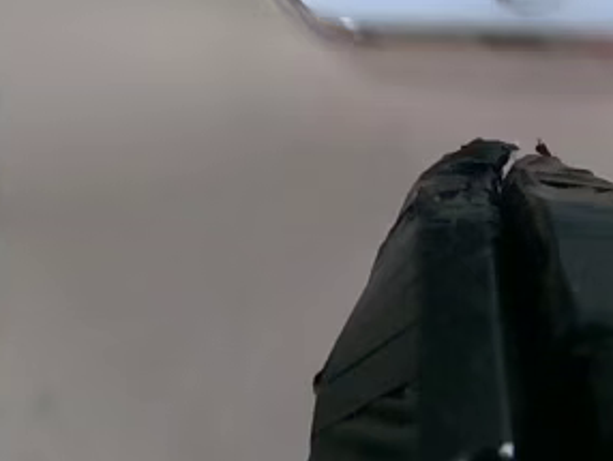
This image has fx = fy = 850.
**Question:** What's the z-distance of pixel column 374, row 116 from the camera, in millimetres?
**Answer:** 109 millimetres.

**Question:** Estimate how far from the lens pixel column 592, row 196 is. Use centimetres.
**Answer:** 7.7 centimetres.

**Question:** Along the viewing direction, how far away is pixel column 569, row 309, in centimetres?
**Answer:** 6.3 centimetres.

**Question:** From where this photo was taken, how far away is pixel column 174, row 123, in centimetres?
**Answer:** 11.3 centimetres.

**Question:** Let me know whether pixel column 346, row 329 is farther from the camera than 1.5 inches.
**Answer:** Yes.

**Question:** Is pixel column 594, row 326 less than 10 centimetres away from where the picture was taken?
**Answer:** Yes.

